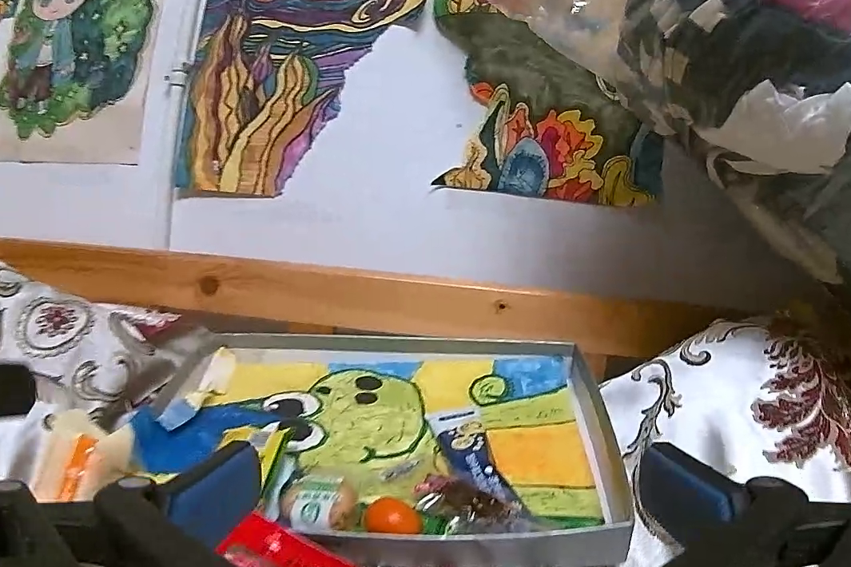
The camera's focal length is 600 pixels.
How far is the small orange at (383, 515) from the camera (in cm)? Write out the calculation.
True size ~ 3.3 cm
Endpoints: (363, 515), (419, 515)
Size in the image = 419 - 363 = 56 px
Depth = focal length * true size / size in the image = 600 * 3.3 / 56 = 35.4 cm
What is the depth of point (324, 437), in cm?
46.0
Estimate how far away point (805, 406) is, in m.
0.34
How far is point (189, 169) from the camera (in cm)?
60.3
